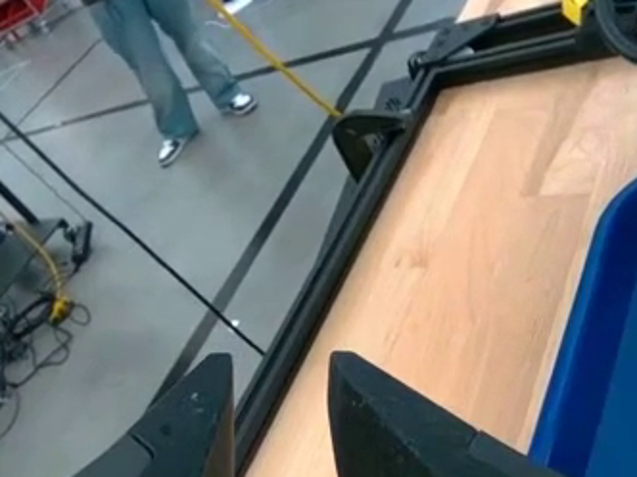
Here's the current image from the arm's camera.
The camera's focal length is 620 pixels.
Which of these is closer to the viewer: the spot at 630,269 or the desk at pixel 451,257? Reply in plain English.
Of the spot at 630,269 and the desk at pixel 451,257, nearest the camera position is the spot at 630,269.
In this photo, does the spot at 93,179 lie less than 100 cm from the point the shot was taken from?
no
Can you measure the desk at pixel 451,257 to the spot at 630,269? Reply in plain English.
Measured point to point, the desk at pixel 451,257 and the spot at 630,269 are 11 cm apart.
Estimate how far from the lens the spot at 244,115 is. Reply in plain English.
From the lens, the spot at 244,115 is about 298 cm away.
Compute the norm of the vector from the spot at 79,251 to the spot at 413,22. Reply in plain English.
Between the spot at 79,251 and the spot at 413,22, the distance is 178 cm.
